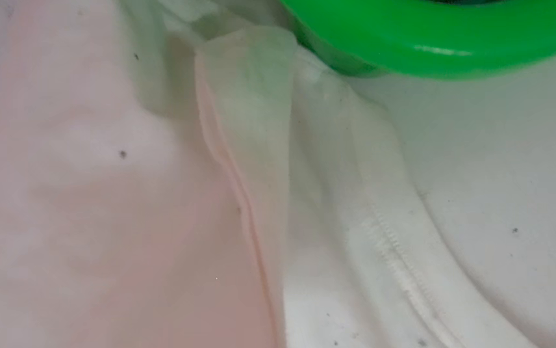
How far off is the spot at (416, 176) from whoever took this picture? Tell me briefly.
About 205 millimeters from the camera.
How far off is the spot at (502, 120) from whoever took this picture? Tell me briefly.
About 215 millimeters from the camera.
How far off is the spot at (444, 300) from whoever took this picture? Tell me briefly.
About 196 millimeters from the camera.
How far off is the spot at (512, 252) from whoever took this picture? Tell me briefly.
About 204 millimeters from the camera.
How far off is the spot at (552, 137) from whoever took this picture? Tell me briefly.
About 216 millimeters from the camera.
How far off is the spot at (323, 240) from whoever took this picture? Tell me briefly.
About 195 millimeters from the camera.
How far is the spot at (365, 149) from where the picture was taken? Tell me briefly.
About 205 millimeters.
